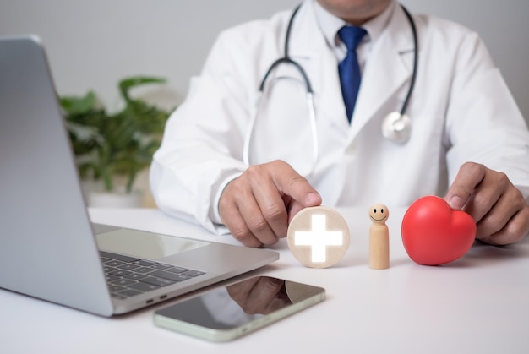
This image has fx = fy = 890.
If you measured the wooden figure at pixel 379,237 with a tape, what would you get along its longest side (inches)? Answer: 2.4
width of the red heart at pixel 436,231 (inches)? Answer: 2.7
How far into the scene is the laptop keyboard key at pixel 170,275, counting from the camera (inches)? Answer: 29.8
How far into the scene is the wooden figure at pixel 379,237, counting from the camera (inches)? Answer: 32.5
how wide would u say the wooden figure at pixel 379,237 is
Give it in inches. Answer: 0.7
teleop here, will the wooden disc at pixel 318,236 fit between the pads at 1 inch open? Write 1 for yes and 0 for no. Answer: 0
